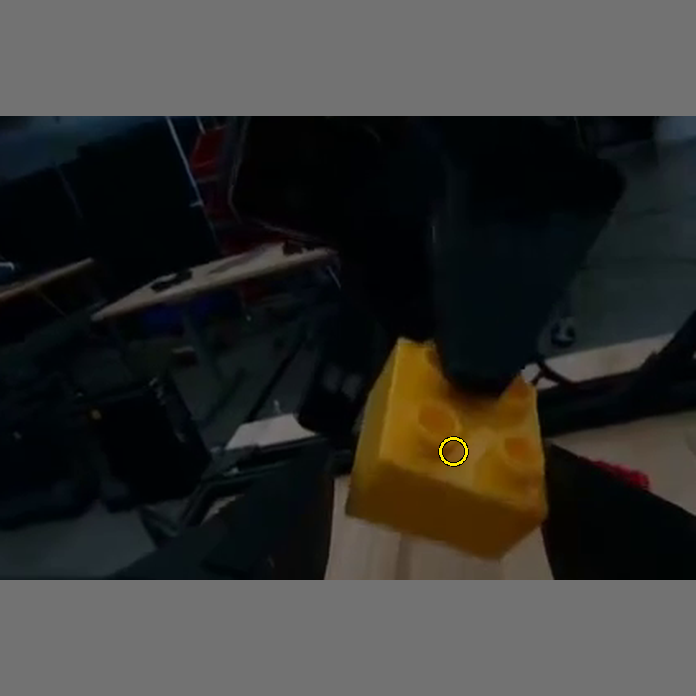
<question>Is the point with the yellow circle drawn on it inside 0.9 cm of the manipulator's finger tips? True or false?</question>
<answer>False.</answer>
